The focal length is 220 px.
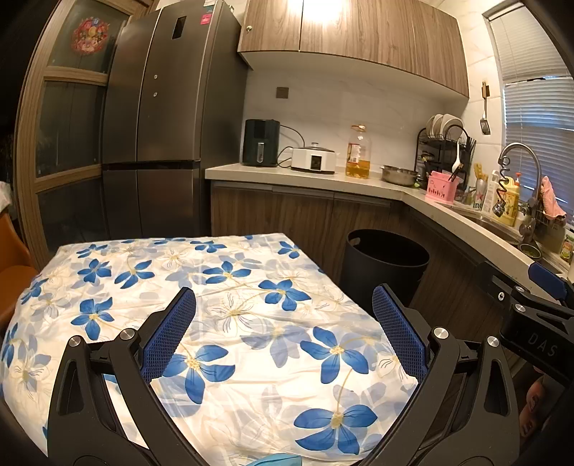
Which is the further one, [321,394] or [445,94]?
[445,94]

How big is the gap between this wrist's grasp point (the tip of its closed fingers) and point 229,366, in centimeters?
19.7

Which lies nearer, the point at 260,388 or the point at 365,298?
the point at 260,388

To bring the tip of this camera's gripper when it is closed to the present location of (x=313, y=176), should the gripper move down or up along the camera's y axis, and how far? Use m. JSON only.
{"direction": "up", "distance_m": 0.273}

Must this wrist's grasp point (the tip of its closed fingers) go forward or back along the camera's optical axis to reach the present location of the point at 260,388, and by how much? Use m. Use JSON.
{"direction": "forward", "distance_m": 0.088}

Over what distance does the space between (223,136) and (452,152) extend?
1462 mm

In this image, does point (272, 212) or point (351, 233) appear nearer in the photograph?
point (351, 233)

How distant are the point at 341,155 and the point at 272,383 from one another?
1.467 m

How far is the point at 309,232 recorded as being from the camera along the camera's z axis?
3.512 feet

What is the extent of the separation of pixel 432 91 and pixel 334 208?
3.867 ft

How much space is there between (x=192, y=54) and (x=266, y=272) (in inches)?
39.36

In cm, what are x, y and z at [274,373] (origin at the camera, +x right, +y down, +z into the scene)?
(-1.2, 19.1, 24.2)

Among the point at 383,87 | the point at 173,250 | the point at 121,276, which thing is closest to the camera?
the point at 121,276

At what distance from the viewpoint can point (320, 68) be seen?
1.168 m

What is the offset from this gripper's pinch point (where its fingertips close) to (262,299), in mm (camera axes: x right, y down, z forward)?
(-40, 93, 249)

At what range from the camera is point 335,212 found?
1026 millimetres

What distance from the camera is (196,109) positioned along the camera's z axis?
0.799 meters

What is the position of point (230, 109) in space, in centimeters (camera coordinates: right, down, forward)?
(-32.7, -72.4, 116.2)

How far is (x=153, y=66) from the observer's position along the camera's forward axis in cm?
71.6

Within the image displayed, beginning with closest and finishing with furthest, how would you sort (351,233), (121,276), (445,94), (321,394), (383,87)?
(321,394) → (121,276) → (351,233) → (445,94) → (383,87)

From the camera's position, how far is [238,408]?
0.187 metres

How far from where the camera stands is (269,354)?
0.270 meters

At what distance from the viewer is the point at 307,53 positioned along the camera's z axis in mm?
958

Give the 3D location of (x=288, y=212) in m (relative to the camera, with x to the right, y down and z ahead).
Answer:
(0.019, -0.079, 1.050)

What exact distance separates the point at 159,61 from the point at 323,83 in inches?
42.80

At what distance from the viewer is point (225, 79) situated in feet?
3.236

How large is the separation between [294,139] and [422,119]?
3.323 feet
